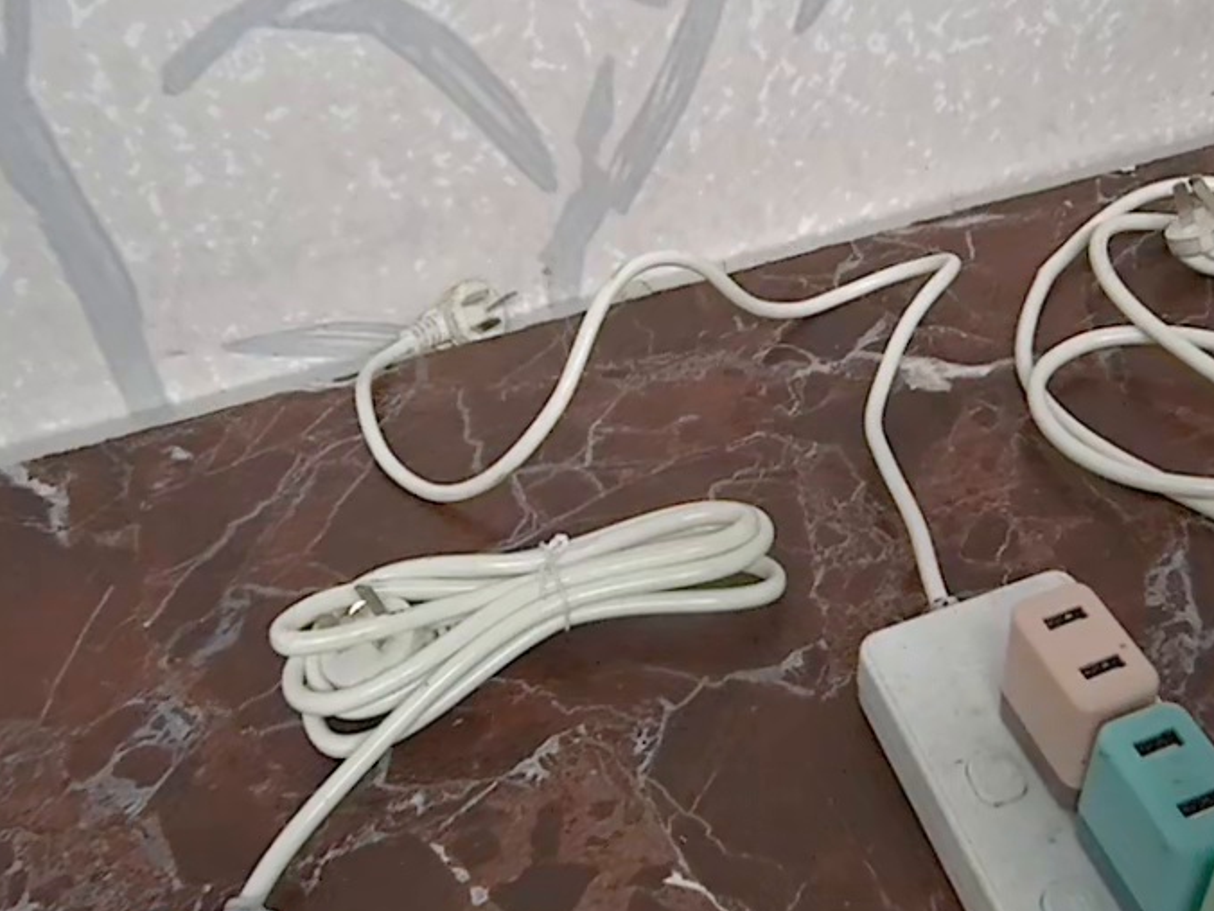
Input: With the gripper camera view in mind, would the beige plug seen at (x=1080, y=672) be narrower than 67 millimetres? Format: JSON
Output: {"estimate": true}
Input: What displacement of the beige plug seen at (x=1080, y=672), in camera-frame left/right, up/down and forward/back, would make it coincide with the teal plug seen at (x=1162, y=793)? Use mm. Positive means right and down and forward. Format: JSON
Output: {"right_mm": 12, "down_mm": 23, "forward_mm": -28}
